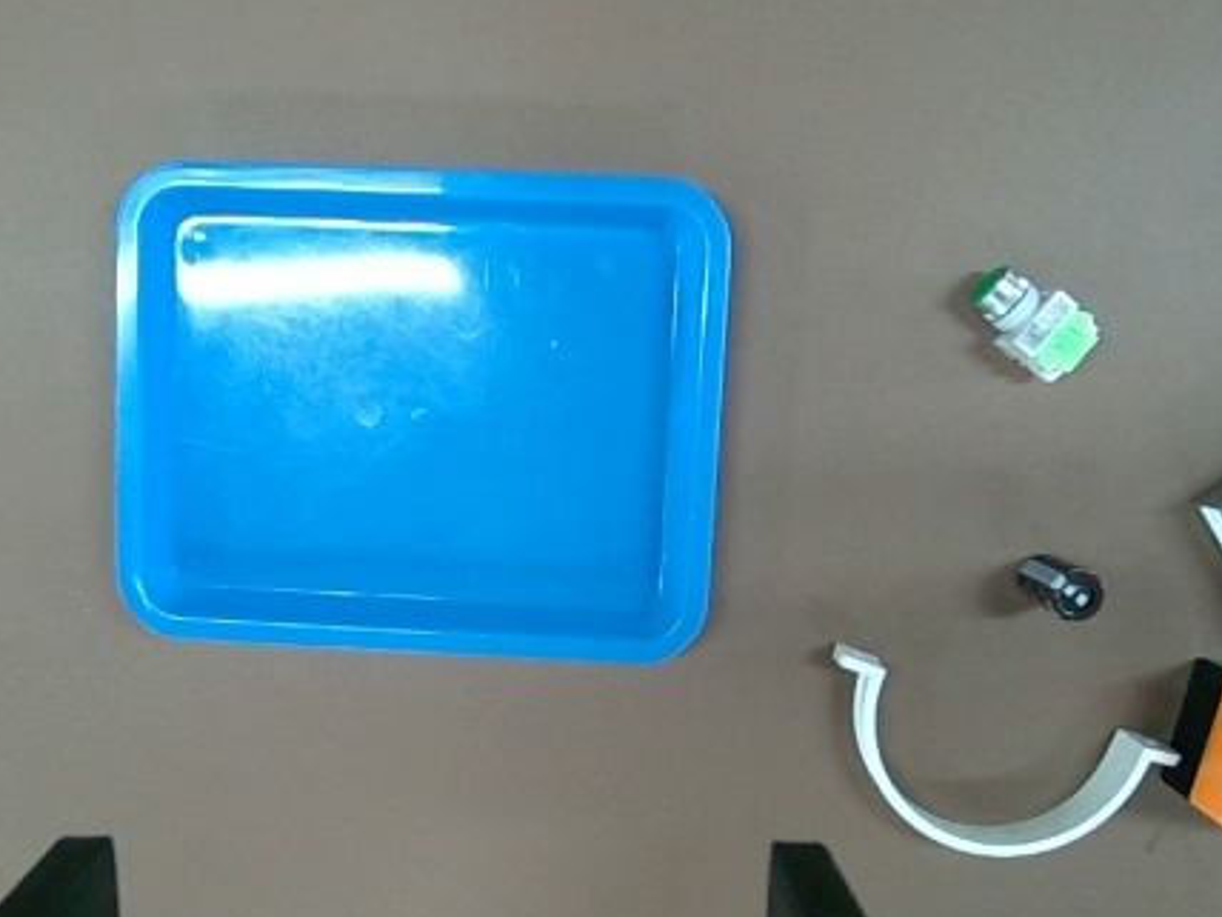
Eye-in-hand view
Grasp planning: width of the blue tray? approximately 33.5 cm
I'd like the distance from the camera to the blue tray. approximately 62.2 cm
